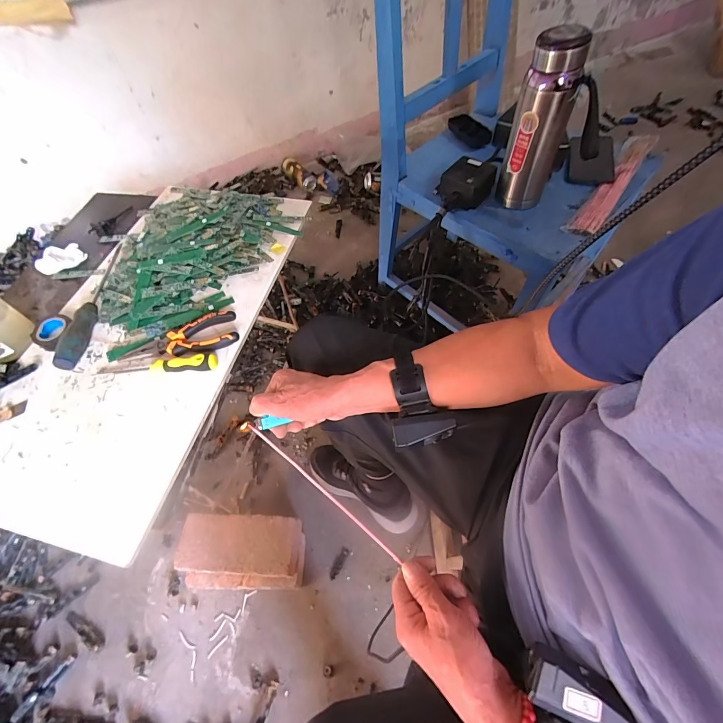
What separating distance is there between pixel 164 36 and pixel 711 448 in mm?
1295

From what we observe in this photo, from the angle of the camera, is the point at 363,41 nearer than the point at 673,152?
Yes

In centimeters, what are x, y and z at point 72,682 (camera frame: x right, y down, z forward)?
(-51.1, 56.8, 64.7)

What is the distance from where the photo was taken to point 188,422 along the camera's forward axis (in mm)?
443

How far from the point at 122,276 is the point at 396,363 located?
1.474 ft

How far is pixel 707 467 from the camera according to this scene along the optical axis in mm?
207

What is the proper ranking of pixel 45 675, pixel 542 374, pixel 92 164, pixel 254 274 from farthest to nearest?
pixel 92 164, pixel 45 675, pixel 254 274, pixel 542 374

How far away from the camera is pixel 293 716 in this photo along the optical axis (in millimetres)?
614

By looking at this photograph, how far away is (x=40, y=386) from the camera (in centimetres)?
47.0

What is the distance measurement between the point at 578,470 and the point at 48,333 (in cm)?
65.6

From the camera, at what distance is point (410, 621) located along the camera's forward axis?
1.036ft

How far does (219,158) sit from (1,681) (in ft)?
4.408

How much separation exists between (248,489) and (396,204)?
2.274ft

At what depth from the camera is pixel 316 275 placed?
1.128 meters

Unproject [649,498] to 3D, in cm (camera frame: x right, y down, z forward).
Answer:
(19.7, 9.3, 25.0)

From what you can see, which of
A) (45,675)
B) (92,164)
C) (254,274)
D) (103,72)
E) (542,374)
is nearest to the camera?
(542,374)

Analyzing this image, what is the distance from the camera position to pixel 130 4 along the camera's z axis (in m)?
0.832

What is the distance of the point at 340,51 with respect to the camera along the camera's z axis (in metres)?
1.004

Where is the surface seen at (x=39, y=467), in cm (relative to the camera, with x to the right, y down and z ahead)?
(-36.3, 12.0, 41.2)

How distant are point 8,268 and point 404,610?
4.651 feet

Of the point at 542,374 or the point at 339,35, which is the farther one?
the point at 339,35

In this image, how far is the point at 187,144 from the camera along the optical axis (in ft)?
3.688

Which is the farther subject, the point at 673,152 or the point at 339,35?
the point at 673,152
